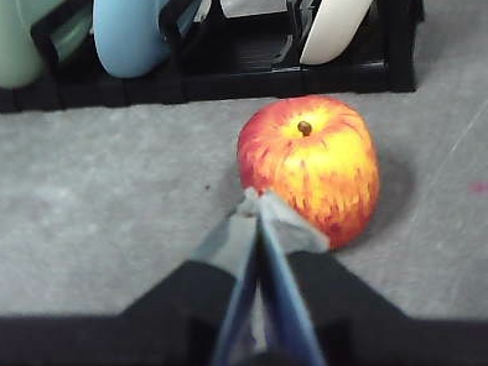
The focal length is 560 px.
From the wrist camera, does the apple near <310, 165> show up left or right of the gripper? Right, as far as I can tell.
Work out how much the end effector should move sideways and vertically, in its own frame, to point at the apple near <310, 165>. It's 2.3 centimeters to the right and 4.4 centimeters down in the gripper's frame.
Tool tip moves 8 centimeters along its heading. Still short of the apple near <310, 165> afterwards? Yes
